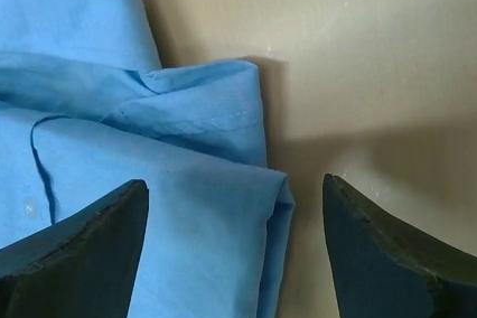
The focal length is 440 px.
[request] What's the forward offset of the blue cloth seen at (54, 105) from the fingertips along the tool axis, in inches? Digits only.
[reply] 3.0
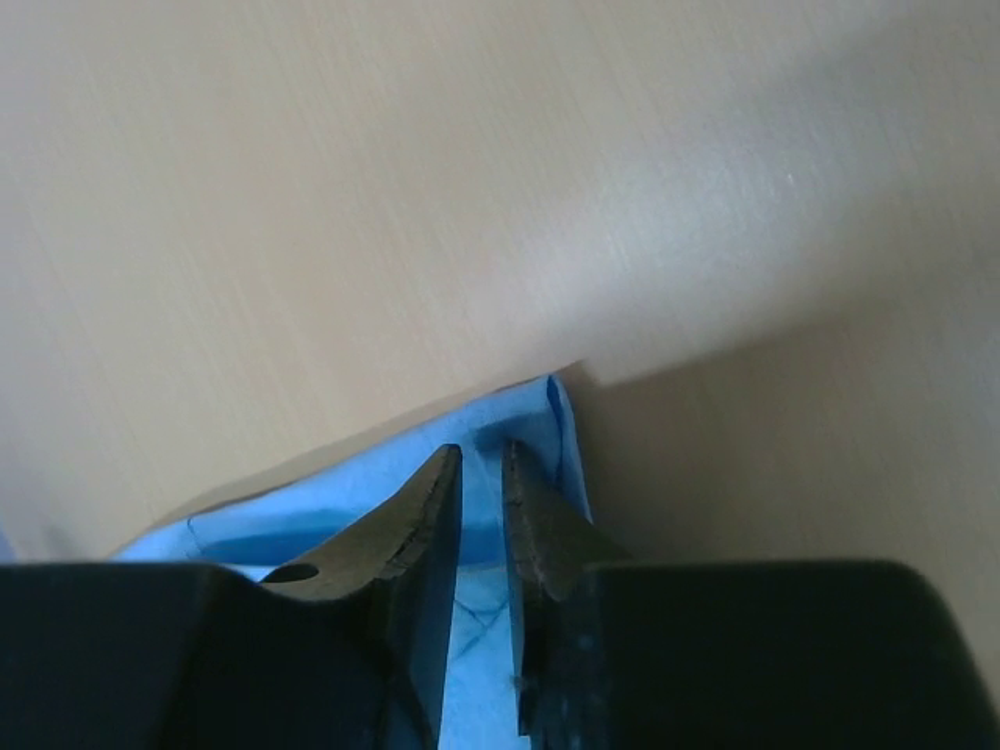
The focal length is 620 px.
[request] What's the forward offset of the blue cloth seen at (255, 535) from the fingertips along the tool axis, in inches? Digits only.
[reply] 0.6
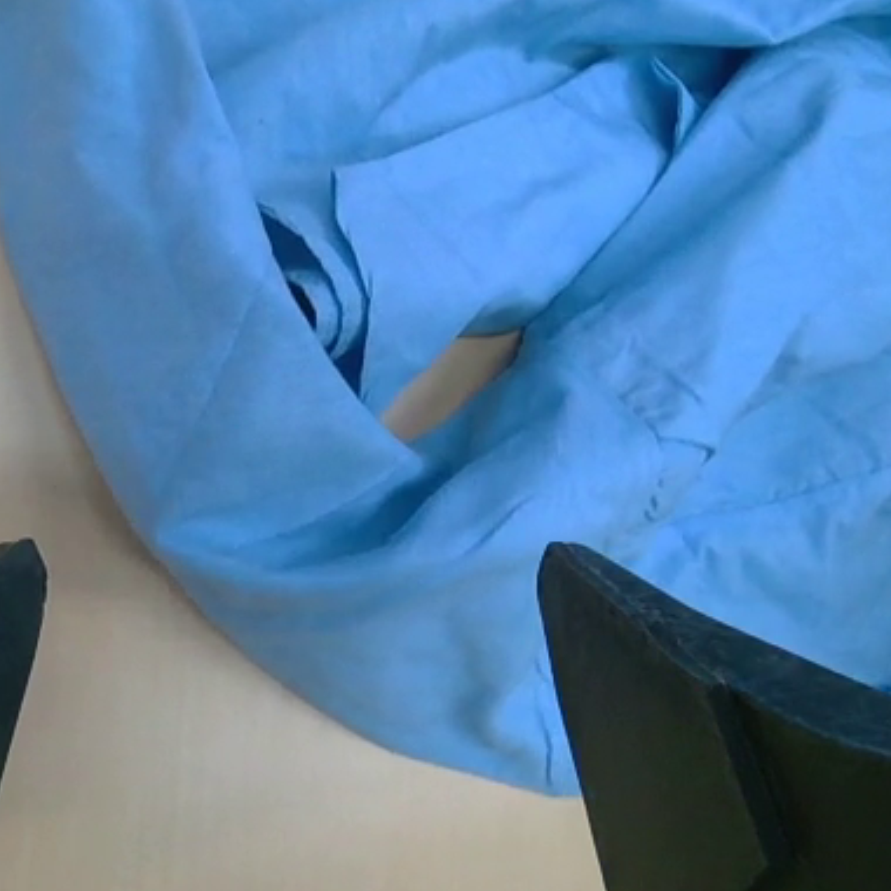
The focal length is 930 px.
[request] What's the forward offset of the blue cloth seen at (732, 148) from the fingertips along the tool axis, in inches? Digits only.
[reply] 7.0
